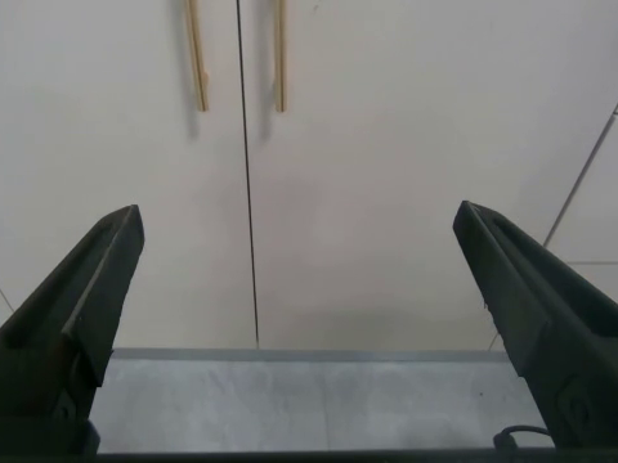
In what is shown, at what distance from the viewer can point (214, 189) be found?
17.97 inches

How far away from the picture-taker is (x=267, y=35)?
36.1 centimetres

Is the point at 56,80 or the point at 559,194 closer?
the point at 56,80

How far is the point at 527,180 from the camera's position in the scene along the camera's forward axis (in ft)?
1.579

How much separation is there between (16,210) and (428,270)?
514 mm

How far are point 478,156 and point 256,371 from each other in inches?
23.00

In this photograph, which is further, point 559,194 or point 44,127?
point 559,194

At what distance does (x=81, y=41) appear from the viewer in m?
0.349

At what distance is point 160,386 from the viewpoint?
2.567ft

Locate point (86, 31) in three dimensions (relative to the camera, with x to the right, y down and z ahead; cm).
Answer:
(-19.2, -17.3, 34.4)

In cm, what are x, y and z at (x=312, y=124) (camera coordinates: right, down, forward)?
(0.2, -10.6, 41.8)

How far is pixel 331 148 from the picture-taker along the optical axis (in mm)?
436

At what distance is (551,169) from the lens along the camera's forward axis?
47.4cm

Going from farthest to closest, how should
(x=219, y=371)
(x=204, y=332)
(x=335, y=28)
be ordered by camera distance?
(x=219, y=371) > (x=204, y=332) > (x=335, y=28)

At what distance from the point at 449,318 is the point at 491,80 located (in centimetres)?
36.2

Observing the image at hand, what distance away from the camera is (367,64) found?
0.385 meters

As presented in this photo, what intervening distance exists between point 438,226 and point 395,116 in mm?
160

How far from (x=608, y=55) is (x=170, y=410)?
79.7 centimetres

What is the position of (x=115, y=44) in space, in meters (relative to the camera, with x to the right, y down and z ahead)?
(-0.170, -0.165, 0.353)

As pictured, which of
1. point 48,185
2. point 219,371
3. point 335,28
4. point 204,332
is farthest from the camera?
point 219,371

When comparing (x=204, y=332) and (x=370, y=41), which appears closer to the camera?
(x=370, y=41)

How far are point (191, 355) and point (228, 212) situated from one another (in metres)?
0.452

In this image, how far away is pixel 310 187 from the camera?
0.465m
